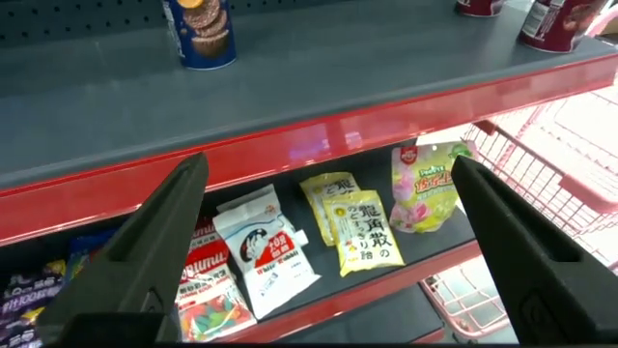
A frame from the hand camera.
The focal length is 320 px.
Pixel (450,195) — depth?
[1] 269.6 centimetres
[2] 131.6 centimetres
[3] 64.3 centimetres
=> [3] 64.3 centimetres
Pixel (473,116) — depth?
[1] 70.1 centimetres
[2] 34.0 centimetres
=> [2] 34.0 centimetres
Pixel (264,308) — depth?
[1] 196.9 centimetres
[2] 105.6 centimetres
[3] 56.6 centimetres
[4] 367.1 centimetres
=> [3] 56.6 centimetres
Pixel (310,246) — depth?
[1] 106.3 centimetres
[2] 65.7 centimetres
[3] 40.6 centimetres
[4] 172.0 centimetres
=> [2] 65.7 centimetres
